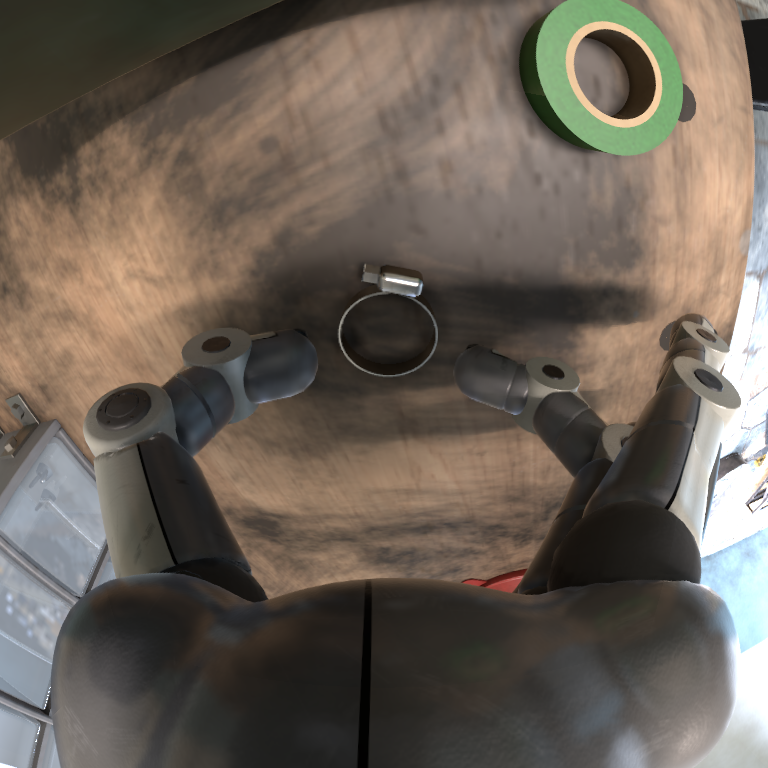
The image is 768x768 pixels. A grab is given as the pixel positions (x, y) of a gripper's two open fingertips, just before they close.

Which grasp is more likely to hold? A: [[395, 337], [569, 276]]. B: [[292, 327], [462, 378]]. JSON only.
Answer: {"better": "B", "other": "blocked"}

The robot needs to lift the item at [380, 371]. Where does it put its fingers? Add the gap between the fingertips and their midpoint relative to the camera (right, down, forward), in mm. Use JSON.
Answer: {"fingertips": [[318, 380], [484, 327]], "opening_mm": 82, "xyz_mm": [6, -13, 176]}

